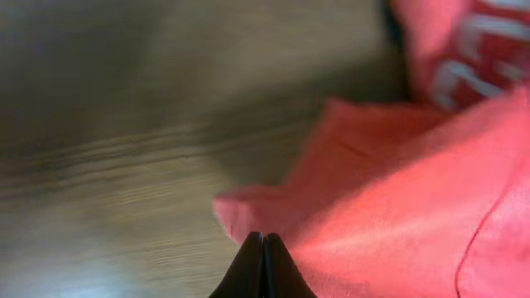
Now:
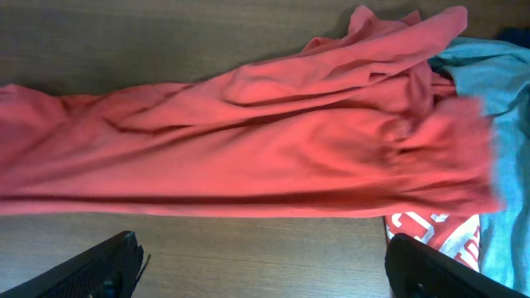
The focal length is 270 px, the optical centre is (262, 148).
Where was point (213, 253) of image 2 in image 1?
[145, 243]
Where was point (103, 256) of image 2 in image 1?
on the gripper
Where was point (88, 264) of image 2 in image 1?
on the gripper
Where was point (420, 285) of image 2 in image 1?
on the gripper
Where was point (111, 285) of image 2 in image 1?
on the gripper
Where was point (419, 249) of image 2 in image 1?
on the gripper
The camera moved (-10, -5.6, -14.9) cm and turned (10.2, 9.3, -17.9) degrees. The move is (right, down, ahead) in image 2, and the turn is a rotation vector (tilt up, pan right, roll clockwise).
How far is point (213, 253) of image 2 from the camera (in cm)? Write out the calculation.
In image 1: (145, 243)
Lens distortion: small
Corrected for the turn = (145, 243) rotated by (-10.2, -9.3, 17.9) degrees = (40, 257)
Shift in x = 40 − 213 = -173 px
Pixels from centre = 40 − 262 = -222 px
Depth = (focal length × move right − pixels from centre × move ahead) ÷ shift = (270 × (-10) − (-222) × (-14.9)) ÷ (-173) = (-2700 − 3307.8) ÷ (-173) = -6007.8 ÷ (-173) = 34.7 cm
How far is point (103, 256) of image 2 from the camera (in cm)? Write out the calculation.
In image 1: it moves with the camera, so can't triangulate
Depth ≈ 7.4 cm
